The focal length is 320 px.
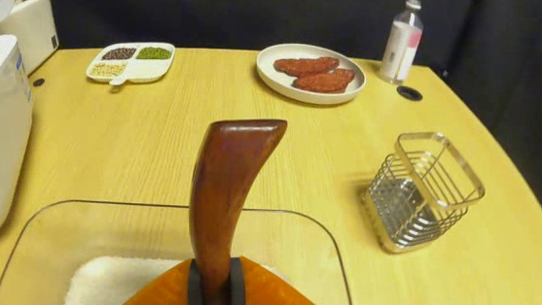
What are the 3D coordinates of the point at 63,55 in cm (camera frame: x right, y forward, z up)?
(-45.1, 54.6, 23.9)

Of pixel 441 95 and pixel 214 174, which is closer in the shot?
pixel 214 174

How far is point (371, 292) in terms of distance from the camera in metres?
0.256

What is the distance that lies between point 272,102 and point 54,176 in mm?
338

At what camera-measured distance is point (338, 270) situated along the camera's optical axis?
0.899 feet

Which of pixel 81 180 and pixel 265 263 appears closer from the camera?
pixel 265 263

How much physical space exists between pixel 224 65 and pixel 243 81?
71 millimetres

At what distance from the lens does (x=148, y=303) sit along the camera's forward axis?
0.097m

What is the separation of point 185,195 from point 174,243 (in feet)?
0.220

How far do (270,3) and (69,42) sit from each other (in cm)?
51.4

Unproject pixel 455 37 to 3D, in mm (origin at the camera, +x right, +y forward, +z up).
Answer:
(609, 799, 383)

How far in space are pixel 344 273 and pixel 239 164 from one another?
0.229 meters

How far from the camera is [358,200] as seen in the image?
348mm

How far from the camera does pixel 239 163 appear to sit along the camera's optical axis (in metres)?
0.101

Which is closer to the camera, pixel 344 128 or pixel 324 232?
pixel 324 232

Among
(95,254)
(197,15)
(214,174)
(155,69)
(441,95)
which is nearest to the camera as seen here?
(214,174)

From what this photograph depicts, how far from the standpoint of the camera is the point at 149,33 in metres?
0.653

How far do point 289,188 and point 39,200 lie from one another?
28.5 cm

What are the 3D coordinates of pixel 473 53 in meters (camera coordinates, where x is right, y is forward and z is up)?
(0.641, 0.762, 0.311)

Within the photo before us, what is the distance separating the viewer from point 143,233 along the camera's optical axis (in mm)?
276

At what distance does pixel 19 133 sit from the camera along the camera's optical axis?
0.272 m

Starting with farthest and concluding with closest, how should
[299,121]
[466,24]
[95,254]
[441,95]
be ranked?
[466,24], [441,95], [299,121], [95,254]

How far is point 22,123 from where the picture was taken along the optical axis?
28.3 cm
